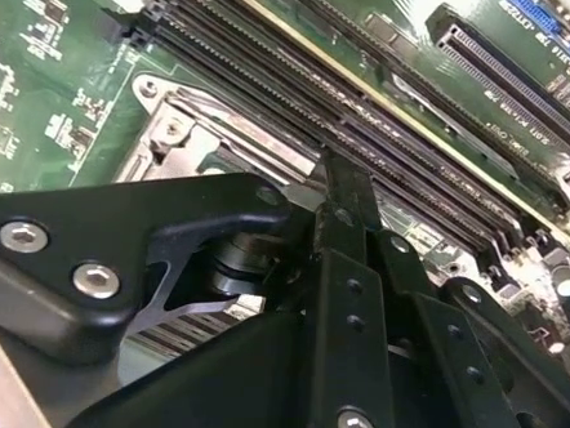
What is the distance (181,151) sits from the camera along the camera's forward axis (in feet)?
0.54

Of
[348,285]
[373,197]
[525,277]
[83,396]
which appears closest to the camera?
[83,396]

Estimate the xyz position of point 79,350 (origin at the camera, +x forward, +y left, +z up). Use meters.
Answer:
(0.069, 0.028, -0.018)

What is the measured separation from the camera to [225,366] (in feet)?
0.24

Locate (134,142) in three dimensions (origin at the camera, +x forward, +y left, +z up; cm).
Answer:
(17.3, 5.0, 2.4)

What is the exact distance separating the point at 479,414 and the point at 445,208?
11.3 centimetres

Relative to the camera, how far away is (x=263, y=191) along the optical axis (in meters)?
0.11

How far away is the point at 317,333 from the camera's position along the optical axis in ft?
0.25

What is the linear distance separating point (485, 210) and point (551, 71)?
50 millimetres

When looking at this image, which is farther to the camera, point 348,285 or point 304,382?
point 348,285

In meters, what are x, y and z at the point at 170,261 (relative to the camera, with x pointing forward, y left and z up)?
(0.094, 0.021, -0.009)

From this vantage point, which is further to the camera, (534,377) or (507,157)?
(507,157)

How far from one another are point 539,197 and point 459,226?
0.03m

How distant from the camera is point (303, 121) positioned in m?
0.16

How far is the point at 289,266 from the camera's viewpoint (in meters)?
0.11

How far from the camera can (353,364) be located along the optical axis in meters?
0.07

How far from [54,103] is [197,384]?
0.436 ft

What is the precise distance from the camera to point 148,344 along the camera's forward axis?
23.5 cm

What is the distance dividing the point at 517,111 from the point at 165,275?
116 millimetres

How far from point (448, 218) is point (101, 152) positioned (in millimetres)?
123

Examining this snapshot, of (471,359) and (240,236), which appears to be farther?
(240,236)

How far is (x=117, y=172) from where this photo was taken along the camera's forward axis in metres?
0.18

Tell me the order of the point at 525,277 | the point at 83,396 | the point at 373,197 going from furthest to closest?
the point at 525,277 → the point at 373,197 → the point at 83,396
